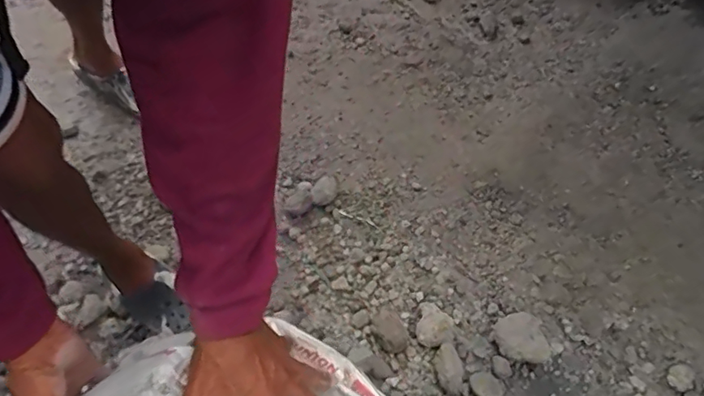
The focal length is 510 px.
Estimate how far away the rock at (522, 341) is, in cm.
88.4
